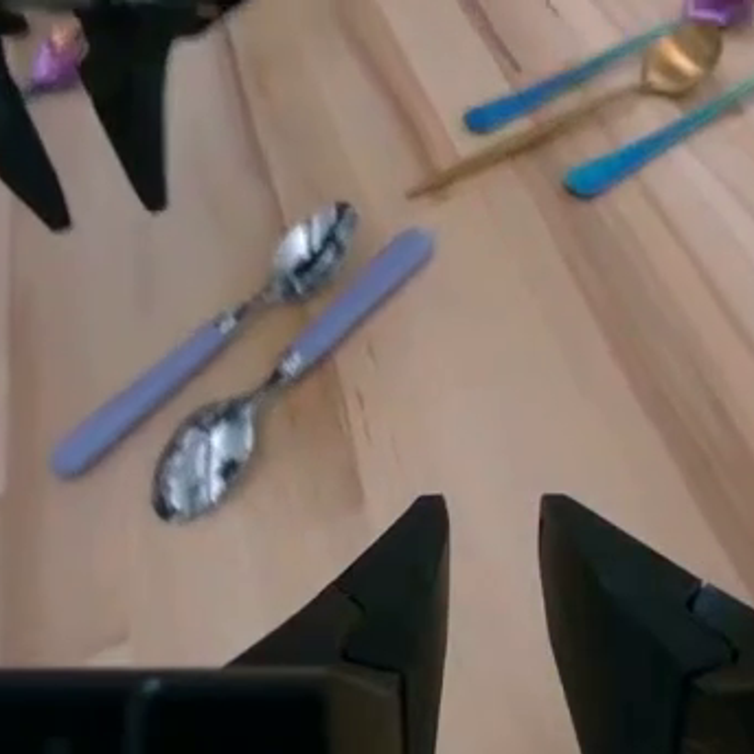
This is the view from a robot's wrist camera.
What horizontal-and-vertical displacement aligns the gripper with the gold spoon at (682, 55)?
1: right 11.3 centimetres, up 9.2 centimetres 2: left 11.3 centimetres, down 9.2 centimetres 3: right 11.3 centimetres, down 9.2 centimetres 4: left 11.3 centimetres, up 9.2 centimetres
1
Need to align with the teal handle at (595, 176): what's my horizontal and vertical correction?
1: right 6.4 centimetres, down 3.6 centimetres 2: left 6.4 centimetres, down 3.6 centimetres 3: right 6.4 centimetres, up 3.6 centimetres 4: left 6.4 centimetres, up 3.6 centimetres
3
How much more forward travel do the fingers need to be level with the gold spoon at (682, 55)?
1: 20.7 centimetres 2: 29.7 centimetres
2
Camera view: the silver spoon at (204, 459) left or right of the gripper?
1: left 2: right
1
How far into the scene is the silver spoon at (204, 459), counting from the camera?
1: 27.7 centimetres 2: 89.4 centimetres 3: 60.4 centimetres 4: 40.9 centimetres
1
Going 11 centimetres along the direction the fingers point: short of the teal handle at (595, 176) still?
1: No 2: Yes
2
